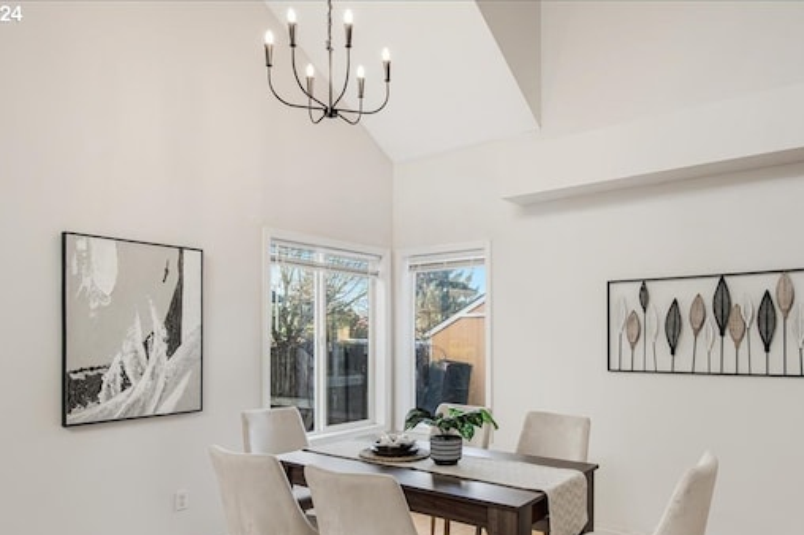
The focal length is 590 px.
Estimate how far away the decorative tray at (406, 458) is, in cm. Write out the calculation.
Edge pixels: (359, 455), (429, 454)
Actual size ≈ 33.9 cm
Apparent size = √((429 - 359)² + (455 - 454)²) = 70 px
Depth = focal length × actual size / apparent size = 590 × 33.9 / 70 = 285.7 cm
